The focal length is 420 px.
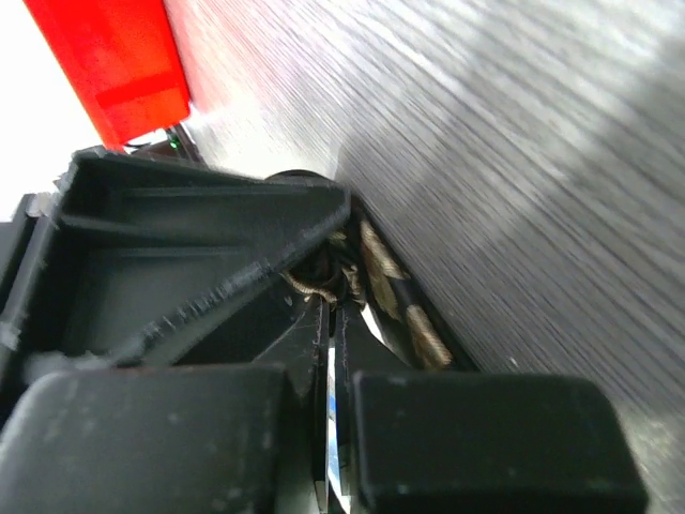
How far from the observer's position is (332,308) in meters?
0.133

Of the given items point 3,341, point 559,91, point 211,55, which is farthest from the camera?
point 211,55

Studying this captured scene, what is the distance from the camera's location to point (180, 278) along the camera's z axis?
120 millimetres

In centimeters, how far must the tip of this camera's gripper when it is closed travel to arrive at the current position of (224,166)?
24.1

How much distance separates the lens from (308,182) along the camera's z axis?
0.456 feet

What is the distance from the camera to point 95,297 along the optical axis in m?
0.115

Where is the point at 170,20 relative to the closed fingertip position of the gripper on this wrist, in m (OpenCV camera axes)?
(-0.119, -0.184, 0.142)

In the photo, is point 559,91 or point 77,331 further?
point 77,331

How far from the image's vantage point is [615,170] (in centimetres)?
6.0

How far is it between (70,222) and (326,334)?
7.6cm

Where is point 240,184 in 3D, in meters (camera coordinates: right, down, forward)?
(-0.033, -0.023, 0.134)

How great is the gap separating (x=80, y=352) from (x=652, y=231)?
0.406ft

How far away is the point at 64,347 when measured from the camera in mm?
106

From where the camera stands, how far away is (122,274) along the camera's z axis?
120mm

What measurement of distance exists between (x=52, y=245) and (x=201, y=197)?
43 millimetres

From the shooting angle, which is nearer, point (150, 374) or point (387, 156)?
point (150, 374)

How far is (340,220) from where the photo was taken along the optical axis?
0.133 metres

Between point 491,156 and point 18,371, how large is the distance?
0.112m

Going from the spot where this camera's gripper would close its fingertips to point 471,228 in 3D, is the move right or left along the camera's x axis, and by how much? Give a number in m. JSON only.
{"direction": "right", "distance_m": 0.032}

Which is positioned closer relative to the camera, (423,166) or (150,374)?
(150,374)

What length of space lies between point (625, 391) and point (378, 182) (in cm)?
8.0

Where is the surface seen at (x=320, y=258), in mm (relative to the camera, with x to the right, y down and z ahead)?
(-8, 1, 146)

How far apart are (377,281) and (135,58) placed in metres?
0.268

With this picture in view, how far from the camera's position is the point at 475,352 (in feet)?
0.384

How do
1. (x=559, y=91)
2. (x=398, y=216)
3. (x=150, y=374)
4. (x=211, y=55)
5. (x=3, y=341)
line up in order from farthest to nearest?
(x=211, y=55) → (x=398, y=216) → (x=3, y=341) → (x=559, y=91) → (x=150, y=374)

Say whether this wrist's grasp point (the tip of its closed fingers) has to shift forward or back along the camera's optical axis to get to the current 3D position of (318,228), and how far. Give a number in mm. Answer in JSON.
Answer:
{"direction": "back", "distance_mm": 20}

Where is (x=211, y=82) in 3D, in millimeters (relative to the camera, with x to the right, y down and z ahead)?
(-83, -109, 262)
